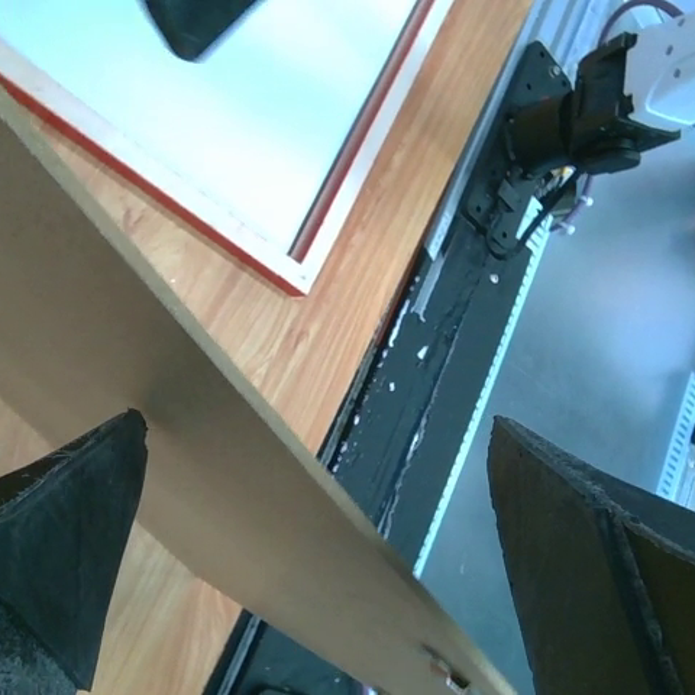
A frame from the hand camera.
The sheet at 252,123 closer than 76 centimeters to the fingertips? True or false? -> true
